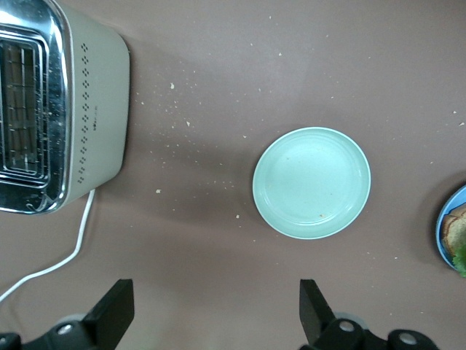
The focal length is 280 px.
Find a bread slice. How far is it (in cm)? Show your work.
Pixel: (453, 227)
Endpoints: (453, 209), (453, 256)
Size in pixels = 256 - 209 = 47 px
Actual size ≈ 8.3 cm
Distance = focal length * actual size / size in pixels = 280 * 8.3 / 47 = 49.4 cm
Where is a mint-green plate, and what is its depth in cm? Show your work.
Pixel: (311, 181)
Endpoints: (253, 183), (370, 183)
Size in pixels = 370 - 253 = 117 px
Actual size ≈ 19.8 cm
Distance = focal length * actual size / size in pixels = 280 * 19.8 / 117 = 47.4 cm
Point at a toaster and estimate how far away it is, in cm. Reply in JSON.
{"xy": [65, 62], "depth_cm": 29.0}
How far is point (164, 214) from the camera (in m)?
0.524
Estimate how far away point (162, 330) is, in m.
0.596
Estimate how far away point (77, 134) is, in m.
0.327
